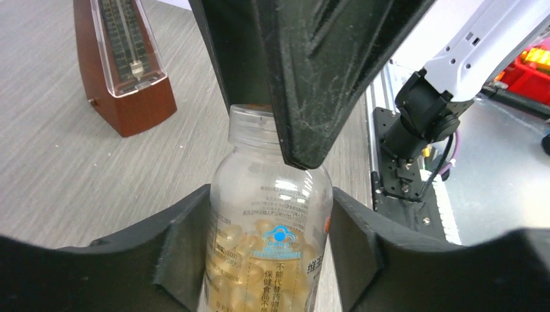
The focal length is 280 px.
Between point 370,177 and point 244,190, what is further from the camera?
point 370,177

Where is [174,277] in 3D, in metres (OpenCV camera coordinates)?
(-0.032, 0.039, 0.090)

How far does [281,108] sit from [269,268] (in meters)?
0.057

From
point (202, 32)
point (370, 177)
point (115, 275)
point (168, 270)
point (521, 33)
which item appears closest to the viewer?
point (115, 275)

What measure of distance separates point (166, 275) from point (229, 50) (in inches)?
3.32

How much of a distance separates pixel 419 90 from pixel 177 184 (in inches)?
13.83

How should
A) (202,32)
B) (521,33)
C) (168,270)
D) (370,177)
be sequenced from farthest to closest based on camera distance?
(370,177) > (521,33) > (202,32) > (168,270)

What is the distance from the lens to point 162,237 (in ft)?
0.264

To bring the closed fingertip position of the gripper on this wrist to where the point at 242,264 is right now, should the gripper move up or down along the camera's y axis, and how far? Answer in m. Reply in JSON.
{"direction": "down", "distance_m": 0.020}

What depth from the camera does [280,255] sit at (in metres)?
0.100

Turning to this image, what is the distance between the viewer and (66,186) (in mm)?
329

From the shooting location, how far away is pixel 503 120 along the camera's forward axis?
2.108 feet

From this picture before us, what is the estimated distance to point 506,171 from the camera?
1.739 feet

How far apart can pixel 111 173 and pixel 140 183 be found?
0.128 ft

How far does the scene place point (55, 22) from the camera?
1.639 ft

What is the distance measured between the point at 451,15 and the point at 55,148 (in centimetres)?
75.5

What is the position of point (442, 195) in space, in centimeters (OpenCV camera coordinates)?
(27.3, 6.3, 45.4)

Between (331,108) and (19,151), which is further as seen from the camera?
(19,151)

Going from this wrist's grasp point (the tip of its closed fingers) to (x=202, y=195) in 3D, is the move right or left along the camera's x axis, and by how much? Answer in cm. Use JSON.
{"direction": "left", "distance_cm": 2.9}

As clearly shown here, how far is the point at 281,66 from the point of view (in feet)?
0.244

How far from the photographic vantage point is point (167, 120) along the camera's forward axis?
1.389 feet

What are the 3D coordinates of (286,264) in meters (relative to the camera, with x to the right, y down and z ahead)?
(0.004, 0.039, 0.101)

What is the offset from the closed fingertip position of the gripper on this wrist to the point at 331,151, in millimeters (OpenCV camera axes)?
(97, -26, 312)

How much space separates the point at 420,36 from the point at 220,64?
2.213ft

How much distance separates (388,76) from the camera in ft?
2.104

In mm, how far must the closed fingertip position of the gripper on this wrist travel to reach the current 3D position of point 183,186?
244
